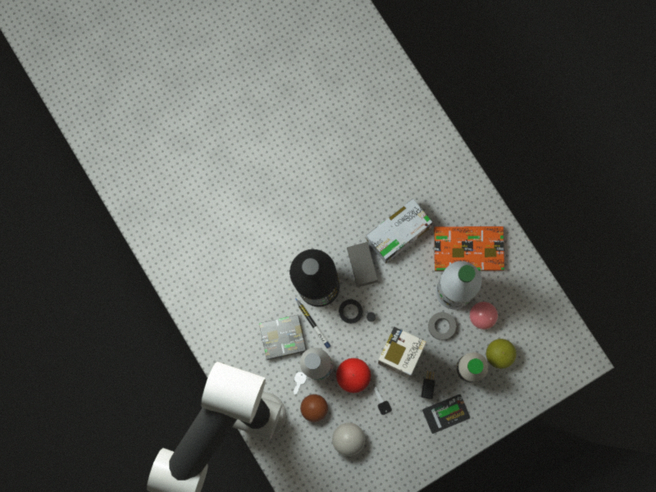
Of the spot at pixel <634, 307> and the box at pixel <282, 337>, the one in front from the camera's view is the box at pixel <282, 337>.
The spot at pixel <523, 213> lies at roughly 3.01 m from the camera.
Seen from the camera, of the spot at pixel <545, 242> and the key at pixel <383, 404> the further one is the spot at pixel <545, 242>.
The ball at pixel <314, 407> lies at a distance from the key at pixel <383, 404> of about 0.15 m.
Looking through the camera, the ball at pixel <314, 407> is about 2.11 m away.
